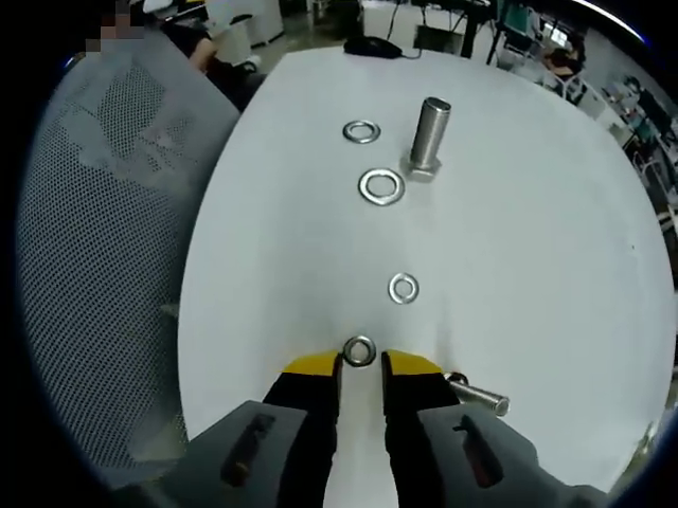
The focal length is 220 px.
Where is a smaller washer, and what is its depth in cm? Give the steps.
Pixel: (400, 277)
Endpoints: (403, 273), (403, 304)
Apparent span = 304 − 273 = 31 px
True span ≈ 2.0 cm
Depth = focal length × true span ÷ apparent span = 220 × 2.0 ÷ 31 = 14.2 cm
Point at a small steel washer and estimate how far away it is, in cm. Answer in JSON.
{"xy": [375, 131], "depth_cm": 19.5}
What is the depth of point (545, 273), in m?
0.137
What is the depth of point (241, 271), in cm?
14.7
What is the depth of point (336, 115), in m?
0.209
